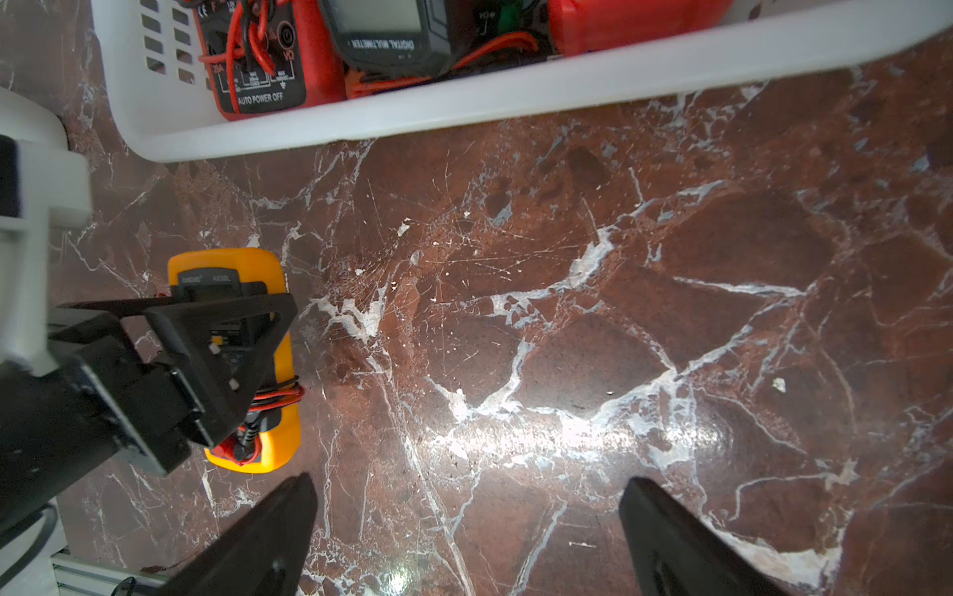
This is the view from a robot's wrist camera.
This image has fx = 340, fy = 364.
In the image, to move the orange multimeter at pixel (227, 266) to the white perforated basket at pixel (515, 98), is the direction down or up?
up

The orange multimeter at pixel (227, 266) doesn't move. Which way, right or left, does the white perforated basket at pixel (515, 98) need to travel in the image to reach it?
left

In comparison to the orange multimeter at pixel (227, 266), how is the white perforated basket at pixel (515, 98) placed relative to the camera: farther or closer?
closer

